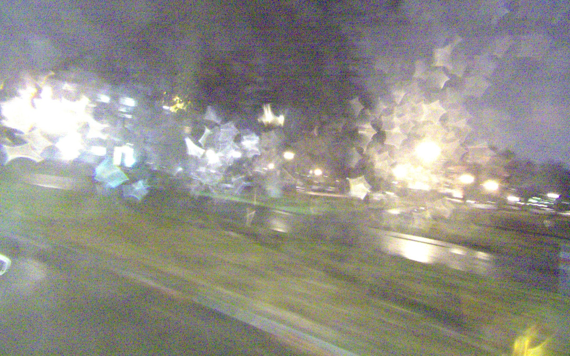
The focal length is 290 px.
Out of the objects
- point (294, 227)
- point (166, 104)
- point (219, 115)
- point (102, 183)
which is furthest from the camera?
point (219, 115)

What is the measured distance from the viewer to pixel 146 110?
163 ft

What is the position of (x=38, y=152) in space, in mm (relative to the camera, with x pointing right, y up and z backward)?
(-37043, 4854, -43853)

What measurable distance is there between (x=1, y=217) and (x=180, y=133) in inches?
152

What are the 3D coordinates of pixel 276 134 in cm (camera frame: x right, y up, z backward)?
(-54, 282, -1660)

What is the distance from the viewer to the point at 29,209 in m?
7.01

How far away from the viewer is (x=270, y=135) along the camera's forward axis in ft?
54.6

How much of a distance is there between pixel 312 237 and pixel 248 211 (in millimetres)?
3933

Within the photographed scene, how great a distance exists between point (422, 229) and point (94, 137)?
50.9m

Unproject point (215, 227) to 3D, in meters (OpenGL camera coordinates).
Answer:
(-1.81, -1.03, -7.44)

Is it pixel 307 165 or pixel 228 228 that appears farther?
pixel 307 165

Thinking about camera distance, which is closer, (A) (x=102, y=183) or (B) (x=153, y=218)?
(B) (x=153, y=218)

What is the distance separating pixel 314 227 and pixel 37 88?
5284 centimetres

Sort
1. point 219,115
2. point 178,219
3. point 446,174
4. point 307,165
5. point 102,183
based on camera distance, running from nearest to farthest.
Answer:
point 178,219 < point 102,183 < point 219,115 < point 307,165 < point 446,174

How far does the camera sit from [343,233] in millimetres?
9186

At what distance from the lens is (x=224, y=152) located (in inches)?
1002

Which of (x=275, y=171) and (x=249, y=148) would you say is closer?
(x=275, y=171)

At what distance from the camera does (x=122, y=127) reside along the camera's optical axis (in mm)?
17354

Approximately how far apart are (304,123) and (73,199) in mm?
8737

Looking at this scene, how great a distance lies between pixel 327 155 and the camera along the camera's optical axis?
76.7 feet

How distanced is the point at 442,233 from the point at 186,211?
9597 millimetres

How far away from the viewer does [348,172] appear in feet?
79.6

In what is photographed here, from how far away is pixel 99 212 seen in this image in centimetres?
764
